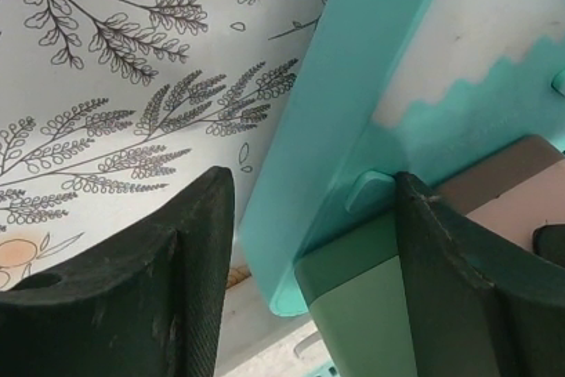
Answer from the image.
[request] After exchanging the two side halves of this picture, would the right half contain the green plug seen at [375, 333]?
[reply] no
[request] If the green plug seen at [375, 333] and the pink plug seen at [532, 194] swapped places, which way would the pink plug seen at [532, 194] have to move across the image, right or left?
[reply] left
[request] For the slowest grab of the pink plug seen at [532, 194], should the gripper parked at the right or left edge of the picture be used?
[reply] left
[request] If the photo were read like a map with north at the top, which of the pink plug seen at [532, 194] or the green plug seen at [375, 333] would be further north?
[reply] the pink plug
